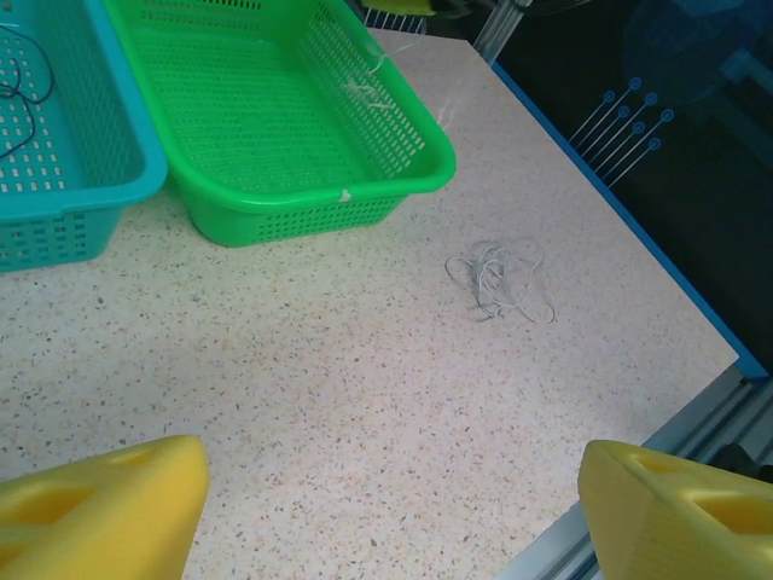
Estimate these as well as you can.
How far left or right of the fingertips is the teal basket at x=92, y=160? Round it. left 23cm
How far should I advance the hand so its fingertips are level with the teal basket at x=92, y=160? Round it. 29cm
